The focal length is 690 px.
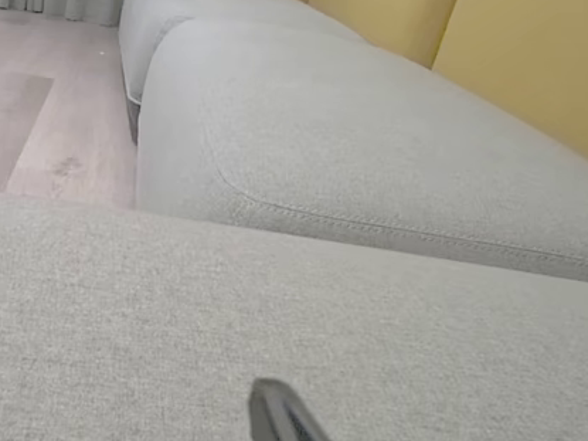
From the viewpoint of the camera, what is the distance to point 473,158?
0.799 metres

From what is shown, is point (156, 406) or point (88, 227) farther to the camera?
point (88, 227)

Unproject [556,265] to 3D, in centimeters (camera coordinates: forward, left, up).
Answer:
(69.5, -22.7, -4.5)

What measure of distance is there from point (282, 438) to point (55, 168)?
1526mm

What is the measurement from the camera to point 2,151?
5.046ft

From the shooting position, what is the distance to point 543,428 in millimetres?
289

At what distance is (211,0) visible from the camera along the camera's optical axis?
1871 mm

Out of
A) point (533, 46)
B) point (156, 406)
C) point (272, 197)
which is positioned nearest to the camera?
point (156, 406)

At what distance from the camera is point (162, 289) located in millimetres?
315

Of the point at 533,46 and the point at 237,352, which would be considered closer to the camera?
the point at 237,352

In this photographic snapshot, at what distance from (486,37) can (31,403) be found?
1.456m

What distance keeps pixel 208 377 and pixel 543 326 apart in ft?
0.670

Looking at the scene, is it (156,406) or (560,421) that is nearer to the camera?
(156,406)

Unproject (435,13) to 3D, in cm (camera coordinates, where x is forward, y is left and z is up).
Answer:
(178.9, -30.0, 45.4)

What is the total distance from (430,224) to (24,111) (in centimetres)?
150.9

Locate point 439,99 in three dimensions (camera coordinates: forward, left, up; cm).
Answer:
(110.3, -19.5, 16.3)

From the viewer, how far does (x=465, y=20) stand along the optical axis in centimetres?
164.6

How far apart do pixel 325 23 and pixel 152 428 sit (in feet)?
5.636

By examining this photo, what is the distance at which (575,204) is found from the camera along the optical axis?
77.1cm

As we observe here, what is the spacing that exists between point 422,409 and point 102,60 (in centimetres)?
265.2

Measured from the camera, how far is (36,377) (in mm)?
227

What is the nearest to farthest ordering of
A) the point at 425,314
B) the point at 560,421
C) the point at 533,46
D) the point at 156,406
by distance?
1. the point at 156,406
2. the point at 560,421
3. the point at 425,314
4. the point at 533,46

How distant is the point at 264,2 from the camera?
1.954 m
